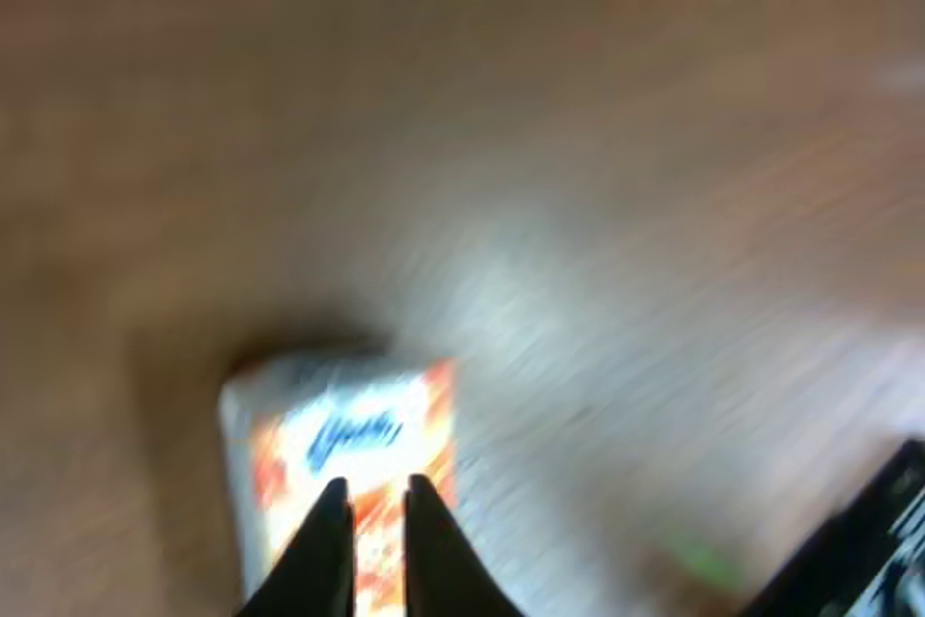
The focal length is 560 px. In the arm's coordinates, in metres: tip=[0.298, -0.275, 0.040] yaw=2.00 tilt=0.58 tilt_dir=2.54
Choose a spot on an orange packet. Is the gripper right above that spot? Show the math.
Orange packet: at (333, 425)
Where the gripper would land: (316, 446)
Error right in the image ≈ 0.004 m
Error up in the image ≈ 0.004 m
Image right, in the arm's axes = (cos(yaw), sin(yaw)) = (cos(2.00), sin(2.00)) = (-0.416, 0.909)
Image up, in the arm's axes = (-sin(yaw), cos(yaw)) = (-0.909, -0.416)
Move = error right × image right + error up × image up = 0.004 × (-0.416, 0.909) + 0.004 × (-0.909, -0.416) = (-0.005, 0.002) m
Goal = tip + move = (0.298, -0.275) + (-0.005, 0.002) = (0.293, -0.273) m
Length of the move = √((-0.005)² + 0.002²) = 0.005 m
Lined up (within 0.02 m)? 0.005 < 0.02, so yes
